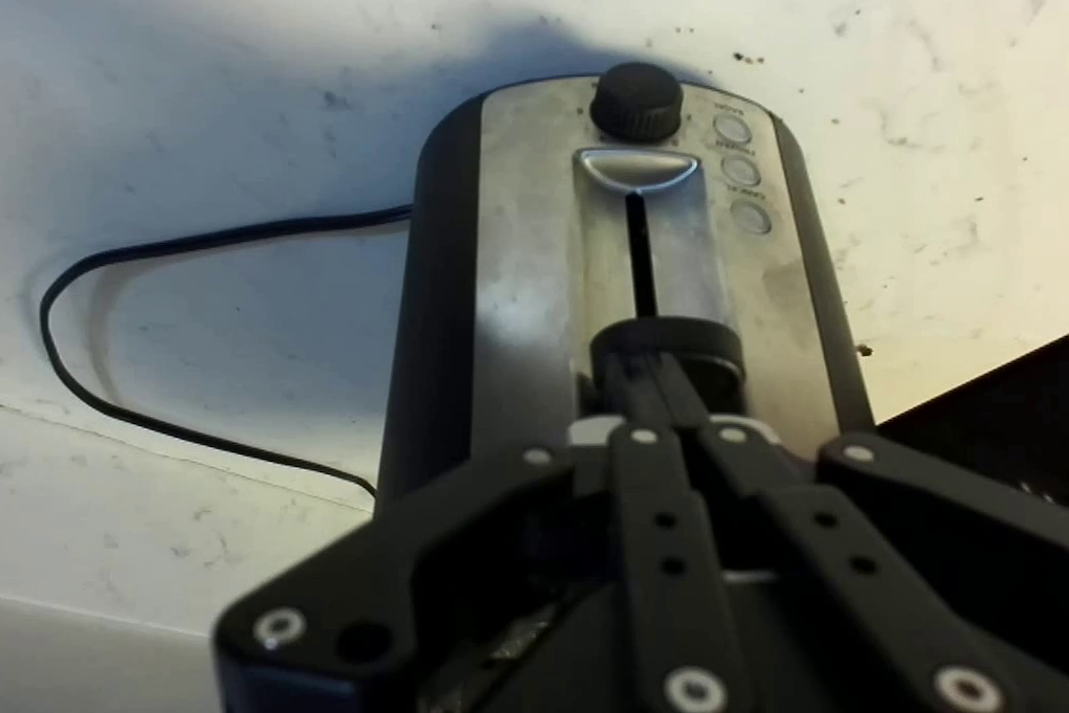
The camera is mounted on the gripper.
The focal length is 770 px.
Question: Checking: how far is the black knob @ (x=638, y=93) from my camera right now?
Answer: 23.5cm.

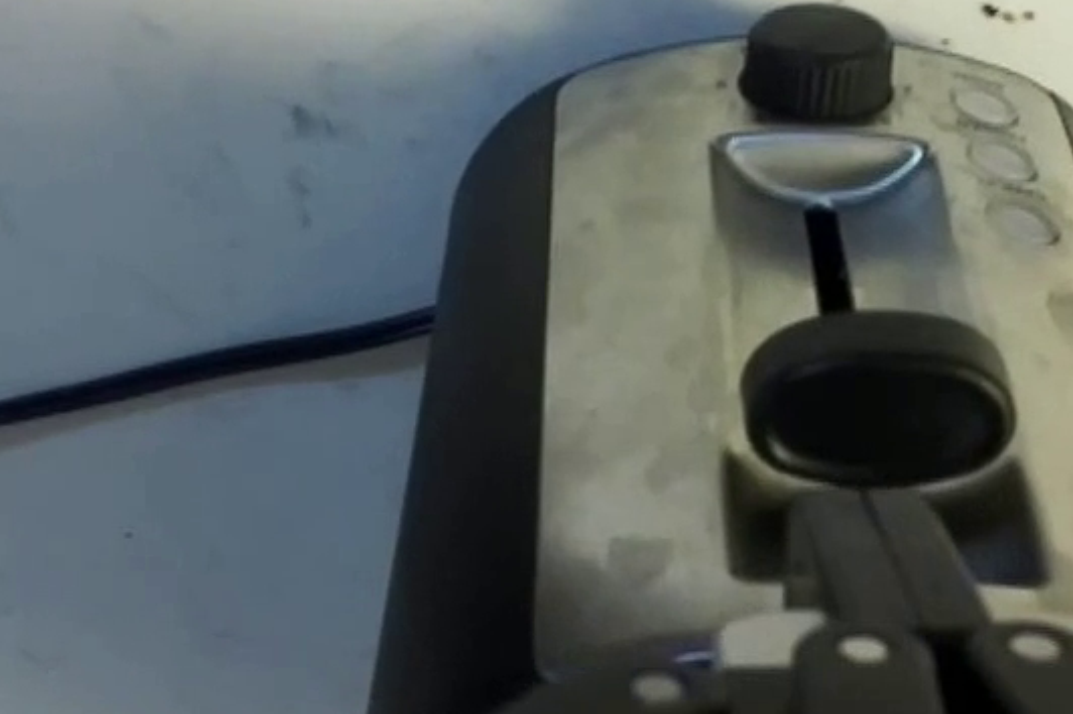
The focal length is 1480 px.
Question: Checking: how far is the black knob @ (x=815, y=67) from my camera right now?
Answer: 26.6cm.

